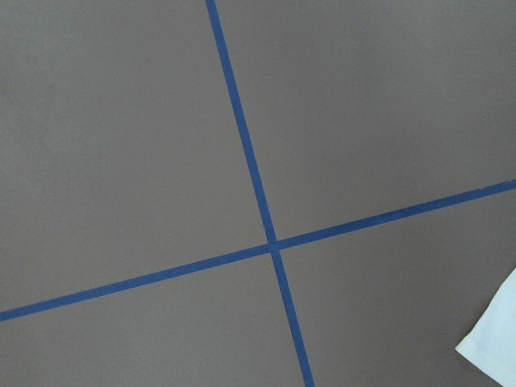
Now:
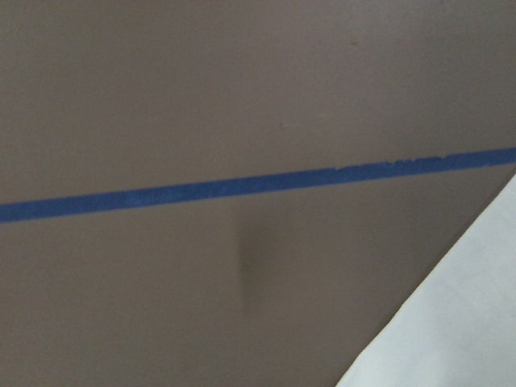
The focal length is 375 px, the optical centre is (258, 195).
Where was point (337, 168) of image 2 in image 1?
[481, 189]
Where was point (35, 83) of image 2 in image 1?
[325, 170]
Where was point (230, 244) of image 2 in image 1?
[431, 236]
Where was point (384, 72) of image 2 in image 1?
[501, 132]
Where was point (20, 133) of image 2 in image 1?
[323, 195]
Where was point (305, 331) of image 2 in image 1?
[474, 274]
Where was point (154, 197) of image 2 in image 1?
[390, 217]
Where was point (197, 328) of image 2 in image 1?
[420, 278]
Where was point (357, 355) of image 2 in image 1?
[502, 283]
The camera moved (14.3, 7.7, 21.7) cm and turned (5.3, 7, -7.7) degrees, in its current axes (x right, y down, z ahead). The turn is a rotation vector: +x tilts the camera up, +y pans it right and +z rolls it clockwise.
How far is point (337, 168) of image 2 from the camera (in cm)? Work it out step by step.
Match in image 1: (481, 189)
Lens distortion: small
Without the rotation = (481, 189) rotated by (-5.3, -7, 7.7) degrees = (421, 248)
Parallax in x = 421 - 337 = 84 px
Pixels from centre = 421 - 258 = 163 px
Depth = (focal length · move right - pixels from centre · move ahead) / parallax = (375 · 14.3 - 163 · 21.7) / 84 = (5362.5 - 3537.1) / 84 = 1825.4 / 84 = 21.7 cm
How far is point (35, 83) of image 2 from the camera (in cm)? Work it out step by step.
Match in image 1: (325, 170)
Lens distortion: small
Without the rotation = (325, 170) rotated by (-5.3, -7, 7.7) degrees = (279, 211)
Parallax in x = 279 - 35 = 244 px
Pixels from centre = 279 - 258 = 21 px
Depth = (focal length · move right - pixels from centre · move ahead) / parallax = (375 · 14.3 - 21 · 21.7) / 244 = (5362.5 - 455.7) / 244 = 4906.8 / 244 = 20.1 cm
